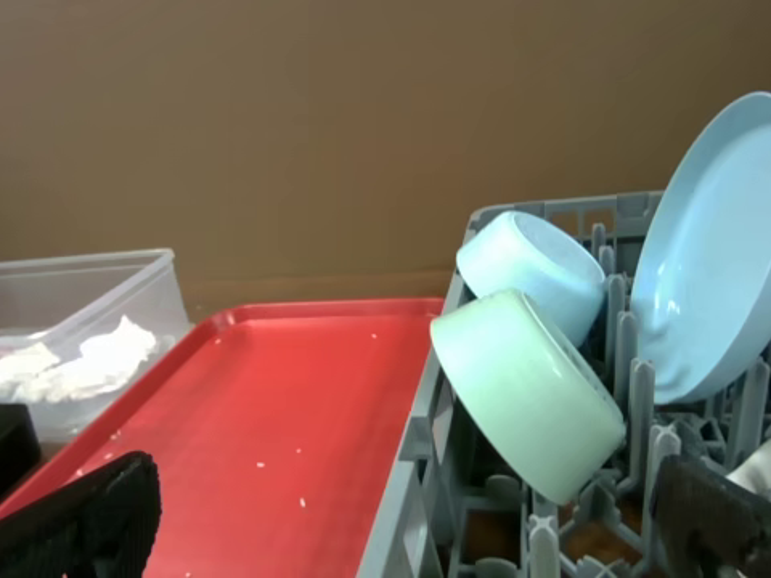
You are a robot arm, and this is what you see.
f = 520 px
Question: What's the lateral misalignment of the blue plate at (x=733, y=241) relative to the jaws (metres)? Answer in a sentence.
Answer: Relative to the jaws, the side-to-side position of the blue plate at (x=733, y=241) is 0.203m to the right.

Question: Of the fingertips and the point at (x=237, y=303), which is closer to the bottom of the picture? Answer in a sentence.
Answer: The fingertips are nearer the bottom of the picture than the point at (x=237, y=303).

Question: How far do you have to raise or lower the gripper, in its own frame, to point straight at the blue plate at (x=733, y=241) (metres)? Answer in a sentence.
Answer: The up/down move of the end effector in its own frame that lines it up with the blue plate at (x=733, y=241) is 0.037m down.

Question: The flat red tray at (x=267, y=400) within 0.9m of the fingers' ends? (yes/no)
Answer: yes

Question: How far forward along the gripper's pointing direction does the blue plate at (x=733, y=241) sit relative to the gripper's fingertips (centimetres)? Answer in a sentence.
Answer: Moving straight along its axis, the tool tip reaches the level of the blue plate at (x=733, y=241) after 23.6cm.

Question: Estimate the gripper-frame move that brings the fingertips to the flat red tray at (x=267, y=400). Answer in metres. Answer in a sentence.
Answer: The TCP reaches the flat red tray at (x=267, y=400) after a tool-frame translation of 0.122m to the left, 0.204m down and 0.296m forward.

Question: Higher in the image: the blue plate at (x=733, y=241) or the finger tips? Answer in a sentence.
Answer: In the image, the blue plate at (x=733, y=241) appears higher than the finger tips.

